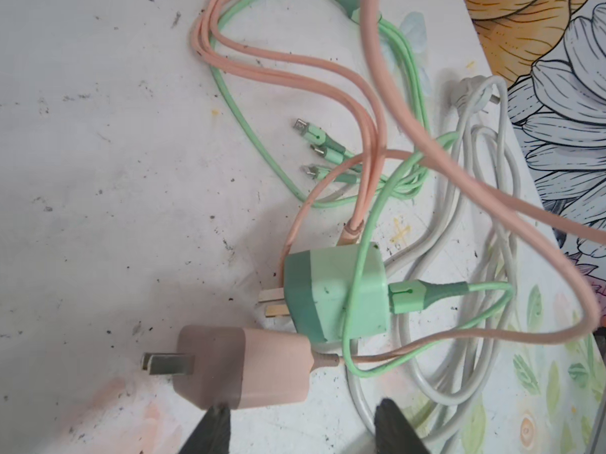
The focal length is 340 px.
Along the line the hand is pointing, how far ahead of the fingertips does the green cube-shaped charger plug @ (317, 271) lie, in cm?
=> 6.5 cm
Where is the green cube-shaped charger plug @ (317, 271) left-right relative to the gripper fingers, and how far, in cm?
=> 0.5 cm to the right
